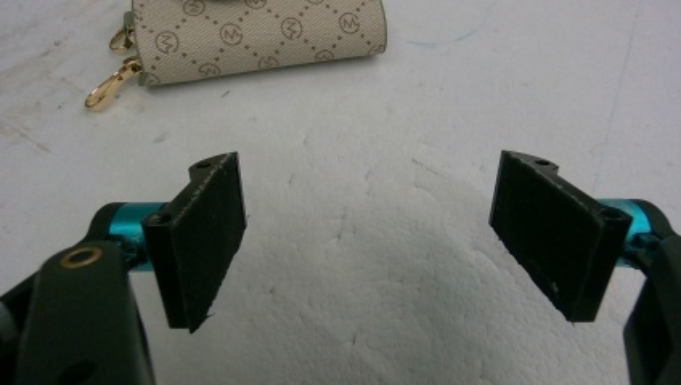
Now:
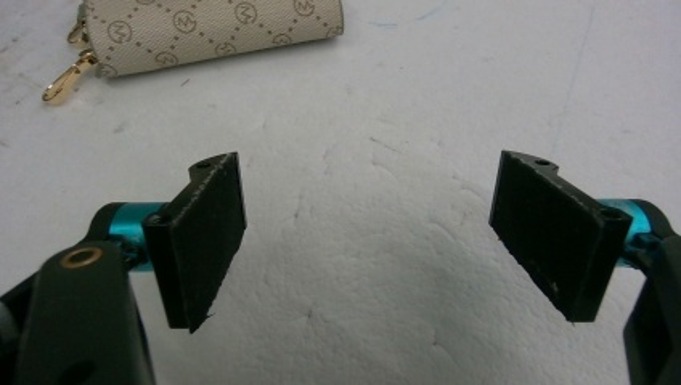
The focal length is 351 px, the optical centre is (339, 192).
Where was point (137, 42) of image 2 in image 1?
[183, 53]
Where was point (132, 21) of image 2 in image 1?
[180, 32]
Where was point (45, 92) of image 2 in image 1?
[88, 98]
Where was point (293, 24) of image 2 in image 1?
[337, 41]
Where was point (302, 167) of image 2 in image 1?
[345, 187]
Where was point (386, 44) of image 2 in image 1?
[425, 64]
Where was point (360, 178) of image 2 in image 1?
[403, 201]
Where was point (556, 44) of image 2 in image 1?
[595, 71]
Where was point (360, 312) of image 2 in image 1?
[406, 339]
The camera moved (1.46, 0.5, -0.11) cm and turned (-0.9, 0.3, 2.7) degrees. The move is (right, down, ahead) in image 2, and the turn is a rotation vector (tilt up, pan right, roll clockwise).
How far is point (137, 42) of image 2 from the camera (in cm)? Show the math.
Match in image 1: (183, 53)
Lens distortion: small
With the camera's turn undone = (183, 53) rotated by (0.9, -0.3, -2.7) degrees = (173, 54)
Shift in x = 173 - 137 = 36 px
Pixels from centre = 173 - 339 = -166 px
Depth = (focal length * move right - pixels from centre * move ahead) / shift = (351 * 1.46 - (-166) * (-0.11)) / 36 = (512.46 - 18.26) / 36 = 494.2 / 36 = 13.7 cm
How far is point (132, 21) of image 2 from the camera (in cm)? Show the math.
Match in image 1: (180, 32)
Lens distortion: small
With the camera's turn undone = (180, 32) rotated by (0.9, -0.3, -2.7) degrees = (169, 33)
Shift in x = 169 - 132 = 37 px
Pixels from centre = 169 - 339 = -170 px
Depth = (focal length * move right - pixels from centre * move ahead) / shift = (351 * 1.46 - (-170) * (-0.11)) / 37 = (512.46 - 18.7) / 37 = 493.76 / 37 = 13.3 cm
